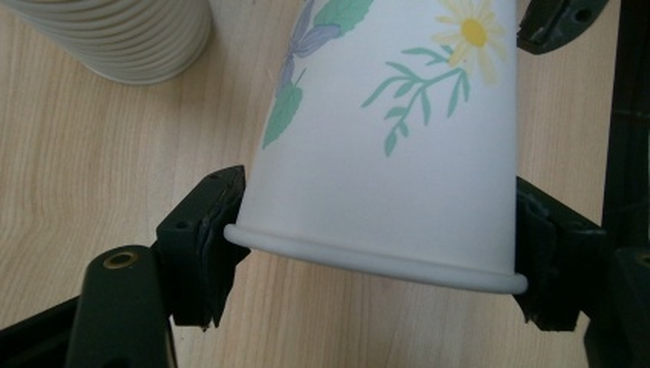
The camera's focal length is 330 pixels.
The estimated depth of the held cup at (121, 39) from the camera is 0.13 metres.
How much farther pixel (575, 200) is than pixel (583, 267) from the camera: 0.13 metres.
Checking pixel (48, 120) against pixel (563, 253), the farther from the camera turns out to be pixel (48, 120).
